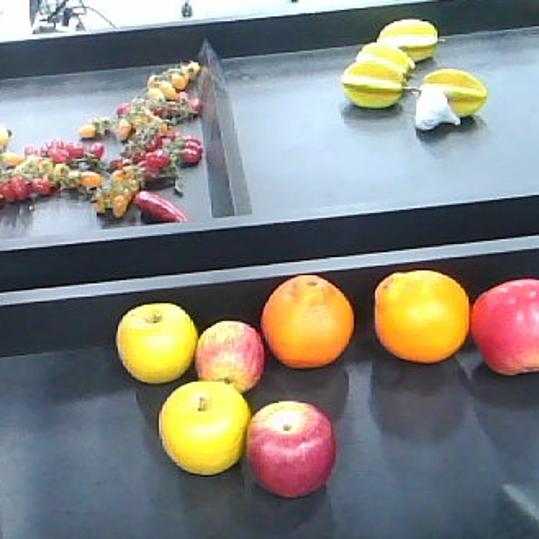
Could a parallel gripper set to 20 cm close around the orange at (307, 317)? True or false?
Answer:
True
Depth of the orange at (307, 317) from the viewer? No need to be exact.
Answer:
77 cm.
